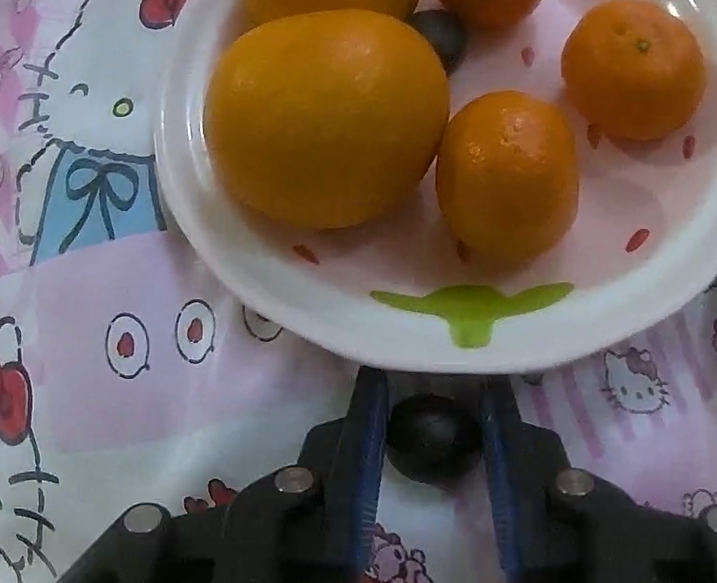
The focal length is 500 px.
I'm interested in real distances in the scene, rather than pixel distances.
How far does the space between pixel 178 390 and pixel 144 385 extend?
1.1 cm

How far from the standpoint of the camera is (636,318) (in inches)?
4.04

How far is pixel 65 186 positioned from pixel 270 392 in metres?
0.10

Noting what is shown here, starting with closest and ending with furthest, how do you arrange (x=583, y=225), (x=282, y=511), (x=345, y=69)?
(x=282, y=511) → (x=345, y=69) → (x=583, y=225)

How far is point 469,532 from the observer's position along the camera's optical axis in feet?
0.38

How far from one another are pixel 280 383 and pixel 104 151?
0.10 metres

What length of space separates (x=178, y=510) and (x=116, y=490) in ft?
0.07

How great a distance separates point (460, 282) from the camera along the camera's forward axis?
0.425 ft

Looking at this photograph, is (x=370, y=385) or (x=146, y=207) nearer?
(x=370, y=385)

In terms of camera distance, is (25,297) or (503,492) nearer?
(503,492)

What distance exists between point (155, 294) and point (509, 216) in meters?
0.10

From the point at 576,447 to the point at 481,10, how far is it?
134 millimetres

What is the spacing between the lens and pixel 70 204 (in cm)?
14.6

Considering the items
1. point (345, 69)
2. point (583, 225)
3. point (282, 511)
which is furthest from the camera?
point (583, 225)

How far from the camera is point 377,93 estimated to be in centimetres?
10.6

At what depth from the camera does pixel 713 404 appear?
0.368 feet

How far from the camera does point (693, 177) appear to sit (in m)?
0.12

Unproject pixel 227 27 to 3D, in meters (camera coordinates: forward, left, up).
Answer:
(0.152, 0.048, 0.089)

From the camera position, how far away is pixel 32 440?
13.0 centimetres

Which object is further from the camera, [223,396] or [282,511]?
[223,396]

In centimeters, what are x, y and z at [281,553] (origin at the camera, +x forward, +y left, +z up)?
(6.9, 1.3, -4.0)

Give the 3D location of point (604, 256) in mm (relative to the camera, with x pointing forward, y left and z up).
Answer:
(121, -65, 9)

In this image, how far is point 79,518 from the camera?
4.94 inches
